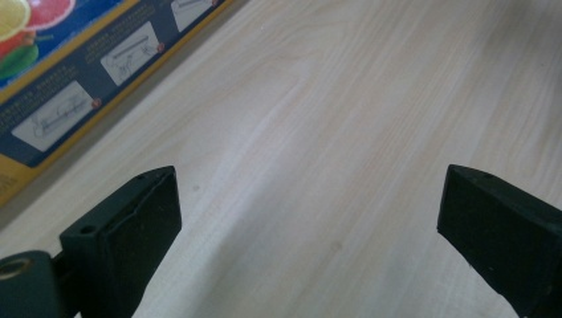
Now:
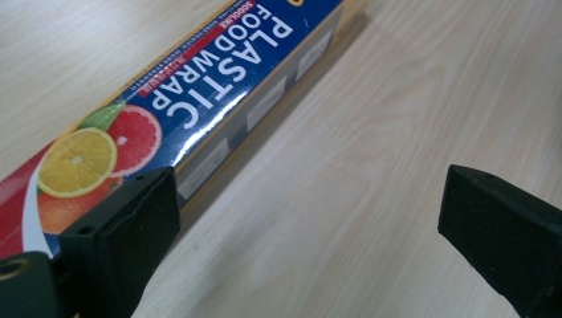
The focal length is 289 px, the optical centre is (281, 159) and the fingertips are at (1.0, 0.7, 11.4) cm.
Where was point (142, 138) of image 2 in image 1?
[56, 1]
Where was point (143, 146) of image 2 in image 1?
[57, 8]
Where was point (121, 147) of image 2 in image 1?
[34, 8]
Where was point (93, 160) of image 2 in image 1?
[6, 17]
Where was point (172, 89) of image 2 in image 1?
out of view
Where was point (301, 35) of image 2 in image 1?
out of view
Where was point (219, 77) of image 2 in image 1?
out of view
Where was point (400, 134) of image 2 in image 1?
[331, 37]
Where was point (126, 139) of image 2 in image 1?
[40, 2]
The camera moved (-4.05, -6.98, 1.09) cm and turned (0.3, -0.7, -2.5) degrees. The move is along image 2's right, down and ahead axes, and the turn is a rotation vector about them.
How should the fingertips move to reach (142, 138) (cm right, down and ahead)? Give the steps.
Match in image 1: (56, 1)
Lens distortion: small
Corrected for the turn = (56, 1) rotated by (-0.3, 0.7, 2.5) degrees = (69, -5)
Parallax in y = -5 - 138 = -143 px
Pixels from centre = -5 - 159 = -164 px
Depth = (focal length * move down - pixels from centre * move ahead) / parallax = (289 * (-6.98) - (-164) * 1.09) / (-143) = (-2017.22 - (-178.76)) / (-143) = -1838.46 / (-143) = 12.9 cm
Right of the camera = (x - centre x) * depth / focal length = (142 - 281) * 12.9 / 289 = -6.2 cm
Down from the camera = (y - centre y) * depth / focal length = (138 - 159) * 12.9 / 289 = -0.9 cm
From the fingertips = (right, down, depth) - fingertips = (-6.2, -0.9, 12.9) - (1.0, 0.7, 11.4) = (-7.2, -1.6, 1.5) cm
Between the fingers? no
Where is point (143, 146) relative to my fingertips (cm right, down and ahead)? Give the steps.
Match in image 1: (57, 8)
Lens distortion: small
Corrected for the turn = (57, 8) rotated by (-0.3, 0.7, 2.5) degrees = (70, 2)
Parallax in y = 2 - 146 = -144 px
Pixels from centre = 2 - 159 = -157 px
Depth = (focal length * move down - pixels from centre * move ahead) / parallax = (289 * (-6.98) - (-157) * 1.09) / (-144) = (-2017.22 - (-171.13)) / (-144) = -1846.09 / (-144) = 12.8 cm
Right of the camera = (x - centre x) * depth / focal length = (143 - 281) * 12.8 / 289 = -6.1 cm
Down from the camera = (y - centre y) * depth / focal length = (146 - 159) * 12.8 / 289 = -0.6 cm
From the fingertips = (right, down, depth) - fingertips = (-6.1, -0.6, 12.8) - (1.0, 0.7, 11.4) = (-7.1, -1.3, 1.4) cm
Between the fingers? no
